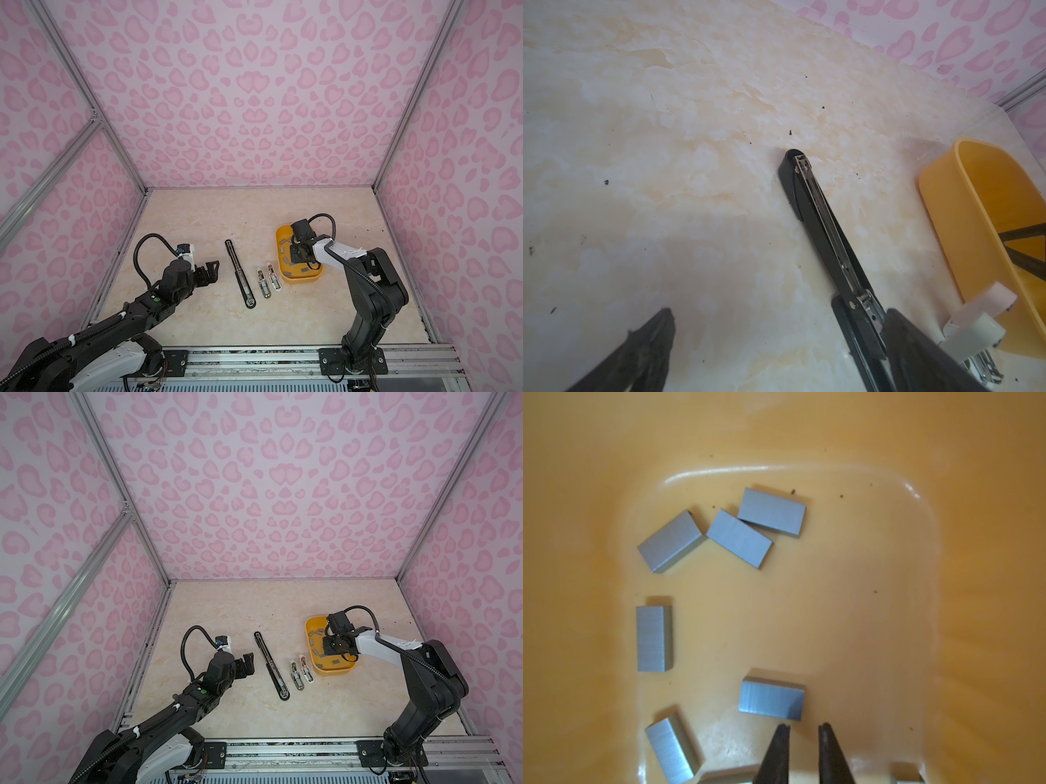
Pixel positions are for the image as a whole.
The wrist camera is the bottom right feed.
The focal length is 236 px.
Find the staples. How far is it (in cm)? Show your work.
Pixel: (772, 699)
Endpoints: (741, 693), (804, 704)
Size in pixels = √((804 - 741)² + (704 - 693)²) = 64 px
Real size ≈ 2.7 cm
Distance from the camera = focal length × real size / size in pixels = 236 × 2.7 / 64 = 10.0 cm
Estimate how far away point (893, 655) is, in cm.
10.3
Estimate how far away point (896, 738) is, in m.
0.105
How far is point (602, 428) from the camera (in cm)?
7.9
